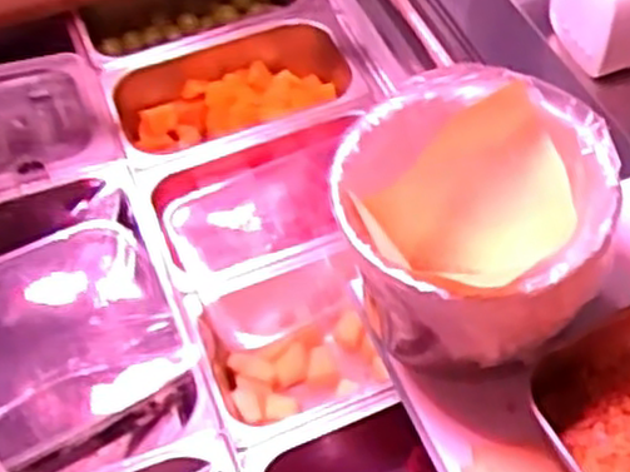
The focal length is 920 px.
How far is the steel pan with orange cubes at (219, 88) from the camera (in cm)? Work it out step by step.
Edge pixels: (119, 124), (343, 55)
Physical size ≈ 25.9 cm
Size in pixels = √((343 - 119)² + (124 - 55)²) = 234 px
Depth = focal length · physical size / size in pixels = 920 · 25.9 / 234 = 101.8 cm
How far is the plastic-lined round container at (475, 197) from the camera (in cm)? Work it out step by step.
Edge pixels: (479, 65), (479, 367)
Physical size ≈ 18.1 cm
Size in pixels = 367 - 65 = 302 px
Depth = focal length · physical size / size in pixels = 920 · 18.1 / 302 = 55.1 cm
